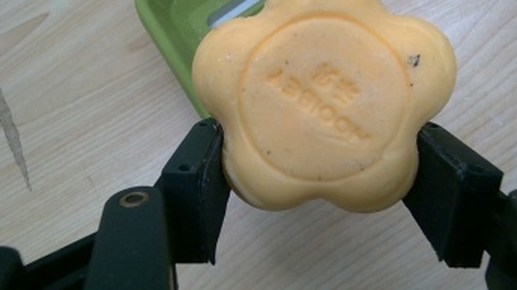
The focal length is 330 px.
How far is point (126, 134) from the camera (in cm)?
18.8
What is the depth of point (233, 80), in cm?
6.4
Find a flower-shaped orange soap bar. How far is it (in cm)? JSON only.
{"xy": [323, 74], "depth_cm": 6.4}
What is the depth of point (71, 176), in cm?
18.9
